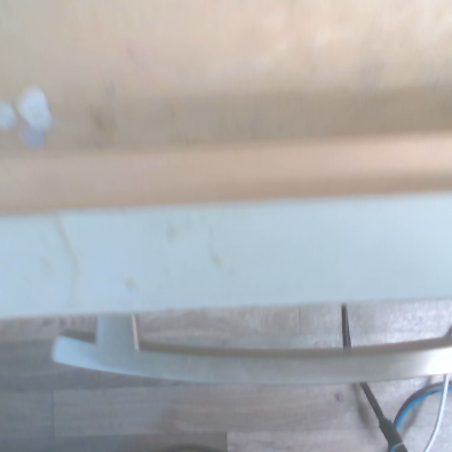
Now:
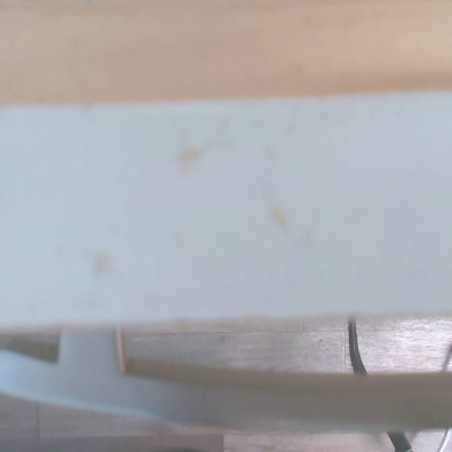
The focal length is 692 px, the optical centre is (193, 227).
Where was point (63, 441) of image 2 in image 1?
[76, 439]
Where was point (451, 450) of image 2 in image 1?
[441, 443]
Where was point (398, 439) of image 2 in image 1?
[389, 433]
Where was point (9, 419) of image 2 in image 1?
[26, 420]
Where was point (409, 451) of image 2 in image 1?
[400, 444]
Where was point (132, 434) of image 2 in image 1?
[141, 432]
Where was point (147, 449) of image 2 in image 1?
[155, 446]
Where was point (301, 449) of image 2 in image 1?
[300, 444]
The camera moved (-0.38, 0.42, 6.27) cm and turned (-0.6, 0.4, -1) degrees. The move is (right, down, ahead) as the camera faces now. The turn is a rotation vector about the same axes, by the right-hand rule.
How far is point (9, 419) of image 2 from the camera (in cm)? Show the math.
Match in image 1: (26, 420)
Lens distortion: small
With the camera's turn undone = (26, 420) rotated by (0.6, -0.4, 1) degrees = (18, 410)
Parallax in x = 18 − 9 = 9 px, too small to triangulate
Depth ≈ 89.2 cm
